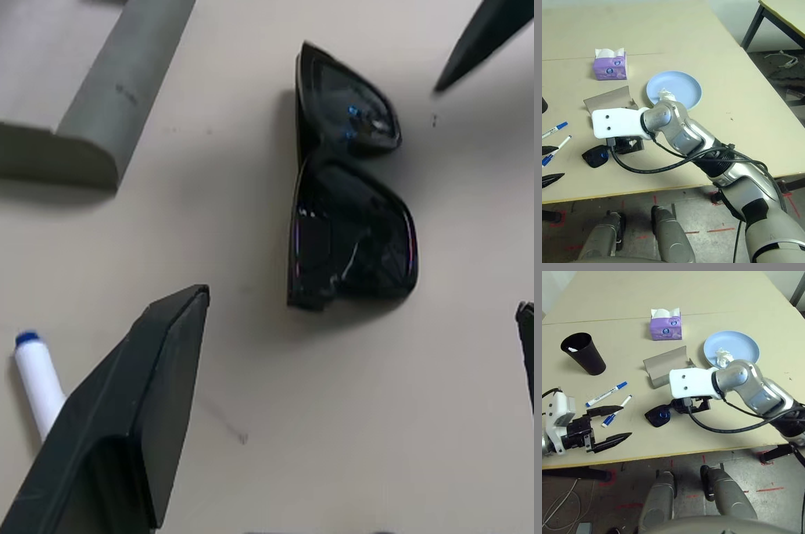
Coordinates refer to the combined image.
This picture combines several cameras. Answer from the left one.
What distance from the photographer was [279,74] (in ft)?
0.965

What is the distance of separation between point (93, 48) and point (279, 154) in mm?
123

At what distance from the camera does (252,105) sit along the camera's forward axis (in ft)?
0.911

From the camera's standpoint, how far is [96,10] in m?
0.321

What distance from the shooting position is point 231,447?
17.6 cm

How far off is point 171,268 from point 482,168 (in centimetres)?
15.4

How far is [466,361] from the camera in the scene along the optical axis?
196 mm

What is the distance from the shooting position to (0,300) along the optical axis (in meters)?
0.207

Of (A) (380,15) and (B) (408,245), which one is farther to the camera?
(A) (380,15)

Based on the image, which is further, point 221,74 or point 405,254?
point 221,74

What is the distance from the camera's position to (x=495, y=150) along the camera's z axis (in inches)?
10.44

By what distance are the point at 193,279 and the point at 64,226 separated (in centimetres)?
5.9

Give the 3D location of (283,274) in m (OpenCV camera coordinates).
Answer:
(0.007, 0.003, 0.216)

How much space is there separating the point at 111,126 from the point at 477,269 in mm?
161

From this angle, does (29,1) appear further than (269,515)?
Yes

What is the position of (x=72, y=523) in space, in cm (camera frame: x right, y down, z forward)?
(-2.5, 3.3, 7.0)

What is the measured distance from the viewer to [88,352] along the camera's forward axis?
195 mm
